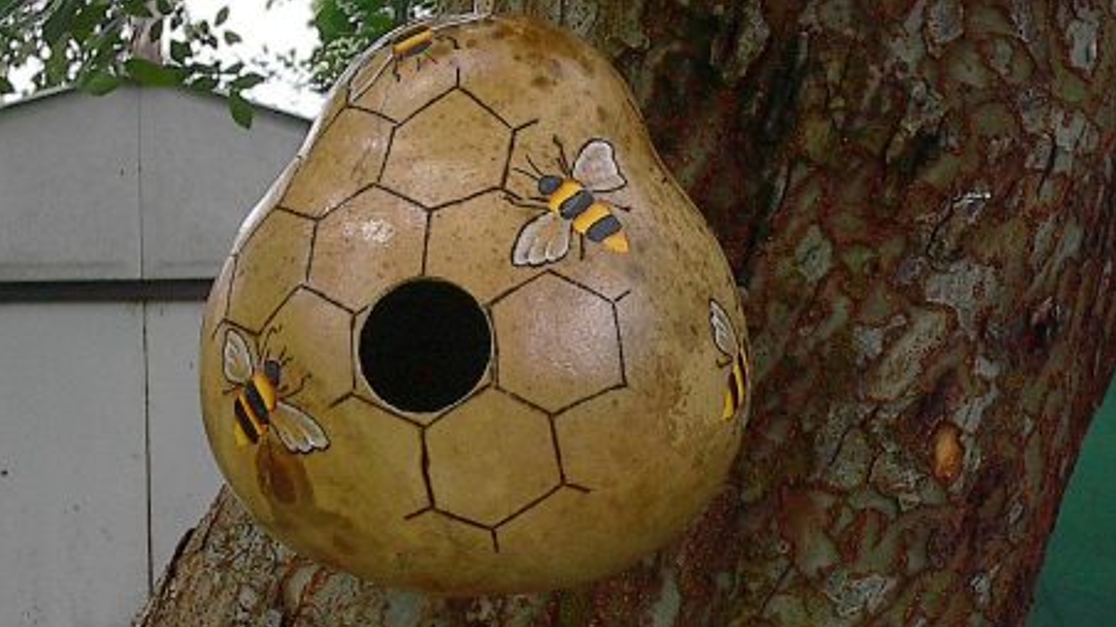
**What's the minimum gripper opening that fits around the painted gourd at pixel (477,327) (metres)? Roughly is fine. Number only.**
0.19

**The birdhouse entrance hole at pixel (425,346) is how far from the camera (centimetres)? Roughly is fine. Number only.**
88

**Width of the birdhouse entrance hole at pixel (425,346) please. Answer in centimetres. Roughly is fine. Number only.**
5

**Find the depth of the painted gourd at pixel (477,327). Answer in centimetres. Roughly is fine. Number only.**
88

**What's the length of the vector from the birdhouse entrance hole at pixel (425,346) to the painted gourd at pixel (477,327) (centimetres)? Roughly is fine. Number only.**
2

